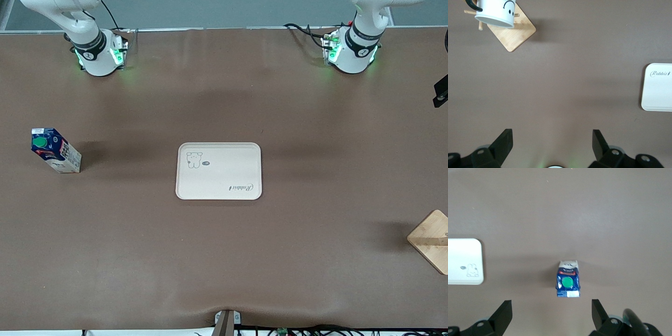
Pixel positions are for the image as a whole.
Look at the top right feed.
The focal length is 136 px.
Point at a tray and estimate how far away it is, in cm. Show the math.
Position in the image: (658, 87)
Endpoints: (656, 63), (656, 111)
Span in the image = 111 − 63 = 48 px
Physical span ≈ 22.5 cm
Depth = focal length × physical span ÷ span in the image = 136 × 22.5 ÷ 48 = 63.8 cm
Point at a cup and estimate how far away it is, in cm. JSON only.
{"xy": [495, 11], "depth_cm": 32.3}
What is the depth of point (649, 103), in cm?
63.1
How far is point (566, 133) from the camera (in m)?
0.675
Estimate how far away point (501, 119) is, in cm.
67.4
